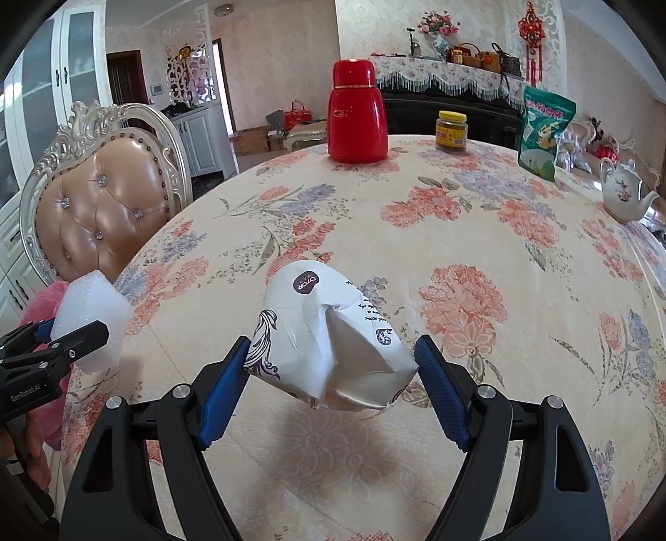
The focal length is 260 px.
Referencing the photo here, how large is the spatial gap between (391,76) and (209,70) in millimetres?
2220

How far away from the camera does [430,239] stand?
298 mm

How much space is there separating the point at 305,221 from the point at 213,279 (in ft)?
0.479

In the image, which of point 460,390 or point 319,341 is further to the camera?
point 319,341

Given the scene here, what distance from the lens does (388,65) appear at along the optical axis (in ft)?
5.243

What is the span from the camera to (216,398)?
0.234 feet

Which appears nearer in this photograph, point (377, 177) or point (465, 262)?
point (465, 262)

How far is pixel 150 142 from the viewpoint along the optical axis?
40.8cm

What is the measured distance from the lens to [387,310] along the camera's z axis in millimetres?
225

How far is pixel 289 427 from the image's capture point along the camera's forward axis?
0.153m

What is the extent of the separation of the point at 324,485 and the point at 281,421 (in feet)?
0.183

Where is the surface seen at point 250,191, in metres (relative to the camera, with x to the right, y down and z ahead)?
(-0.159, -0.159, 0.450)

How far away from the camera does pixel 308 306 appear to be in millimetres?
101

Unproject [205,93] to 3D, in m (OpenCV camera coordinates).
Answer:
(-1.616, -2.270, 2.296)

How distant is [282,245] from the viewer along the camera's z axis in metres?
0.310

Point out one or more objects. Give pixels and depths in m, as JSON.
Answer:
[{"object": "crushed paper cup", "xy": [328, 337], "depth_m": 0.095}]

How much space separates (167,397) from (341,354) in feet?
0.220

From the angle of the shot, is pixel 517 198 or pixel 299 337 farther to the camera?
pixel 517 198
